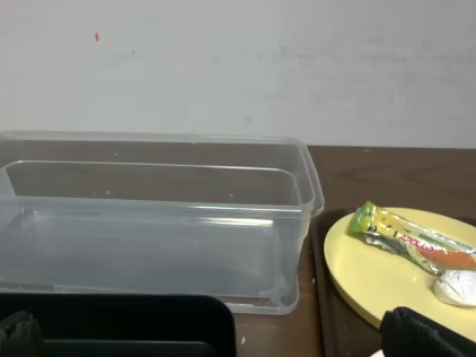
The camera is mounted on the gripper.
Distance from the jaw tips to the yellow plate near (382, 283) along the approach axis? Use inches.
Around 7.7 inches
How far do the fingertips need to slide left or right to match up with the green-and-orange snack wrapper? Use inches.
8.9 inches right
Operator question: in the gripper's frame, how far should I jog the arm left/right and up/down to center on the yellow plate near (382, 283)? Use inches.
6.3 inches right; 5.6 inches down
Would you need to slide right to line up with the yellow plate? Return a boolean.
True
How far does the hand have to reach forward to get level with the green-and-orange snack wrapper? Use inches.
Around 9.0 inches
